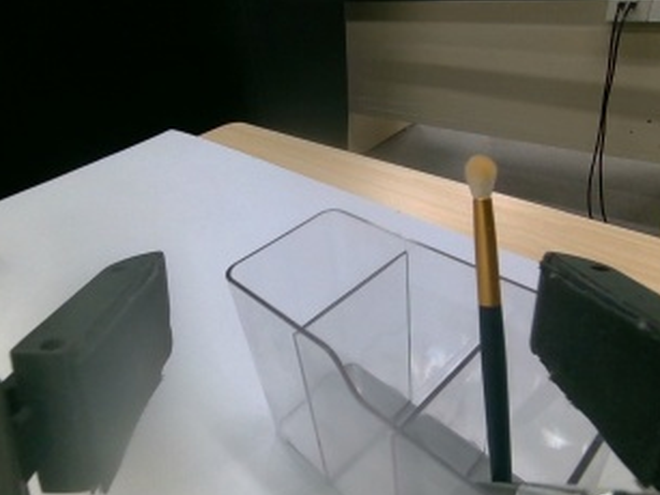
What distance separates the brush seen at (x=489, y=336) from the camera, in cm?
14.7
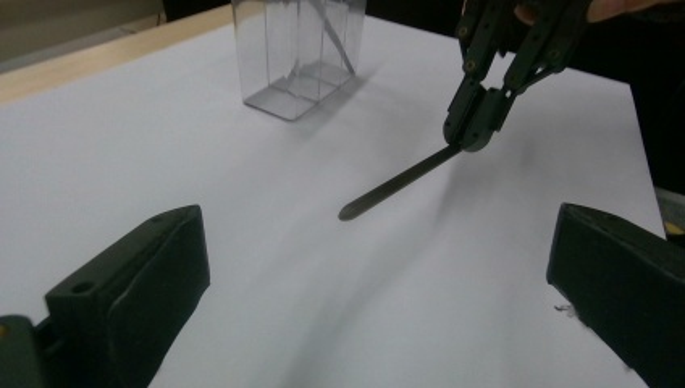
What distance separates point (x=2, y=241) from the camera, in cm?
19.4
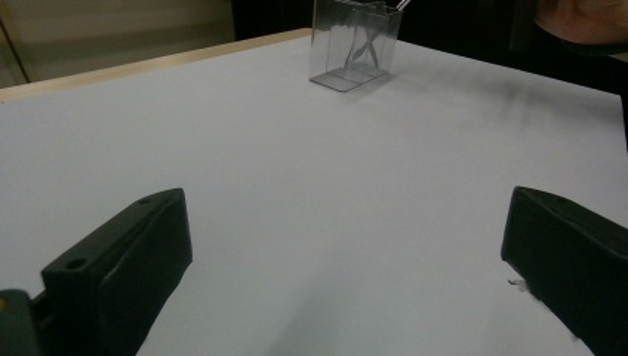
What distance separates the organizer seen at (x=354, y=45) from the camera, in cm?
37.1
